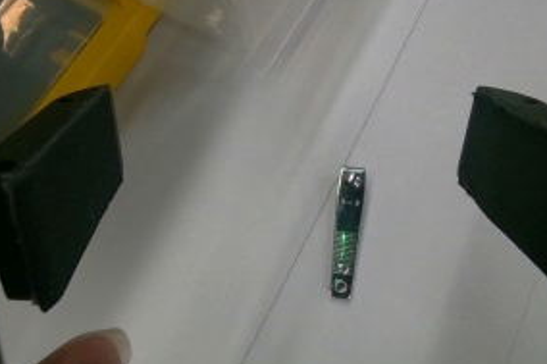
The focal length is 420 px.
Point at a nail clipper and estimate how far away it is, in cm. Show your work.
Location: (347, 232)
Opposite edges: (340, 297), (353, 167)
Size in the image = sqrt((353 - 340)^2 + (297 - 167)^2) = 131 px
Actual size ≈ 5.7 cm
Depth = focal length * actual size / size in the image = 420 * 5.7 / 131 = 18.3 cm
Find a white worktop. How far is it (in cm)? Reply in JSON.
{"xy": [530, 29], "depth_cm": 21.4}
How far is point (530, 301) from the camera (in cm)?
17.1
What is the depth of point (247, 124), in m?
0.220
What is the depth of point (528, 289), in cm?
17.2
